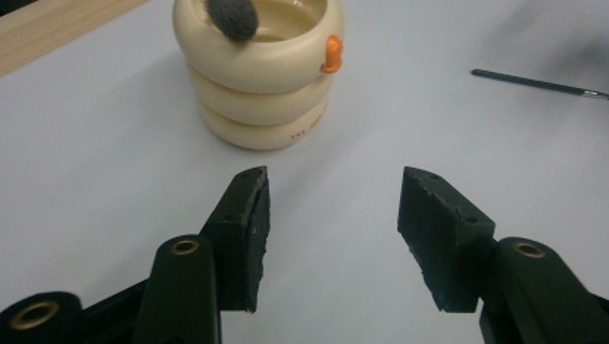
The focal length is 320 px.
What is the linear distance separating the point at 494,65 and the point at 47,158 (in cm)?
40.1

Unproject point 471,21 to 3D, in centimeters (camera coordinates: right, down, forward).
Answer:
(18.4, -16.6, 34.7)

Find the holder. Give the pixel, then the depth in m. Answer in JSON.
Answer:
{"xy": [261, 90], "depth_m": 0.180}

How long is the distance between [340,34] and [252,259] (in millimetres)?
153

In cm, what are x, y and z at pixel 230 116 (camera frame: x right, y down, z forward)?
(-4.8, -3.6, 20.9)

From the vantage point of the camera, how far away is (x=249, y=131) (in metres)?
0.22

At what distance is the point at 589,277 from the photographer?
0.23 meters

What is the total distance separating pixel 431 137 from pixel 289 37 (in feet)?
0.47

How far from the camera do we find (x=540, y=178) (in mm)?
266

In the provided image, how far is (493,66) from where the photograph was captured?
319 mm

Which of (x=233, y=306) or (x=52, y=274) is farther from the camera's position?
(x=52, y=274)

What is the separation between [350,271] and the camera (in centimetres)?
21.6

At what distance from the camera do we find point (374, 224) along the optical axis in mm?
233

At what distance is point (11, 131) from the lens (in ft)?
0.77

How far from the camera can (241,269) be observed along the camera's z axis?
74 millimetres

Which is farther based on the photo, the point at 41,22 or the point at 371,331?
the point at 41,22

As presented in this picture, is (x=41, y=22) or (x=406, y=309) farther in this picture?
(x=41, y=22)

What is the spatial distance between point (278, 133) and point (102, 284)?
0.483 ft
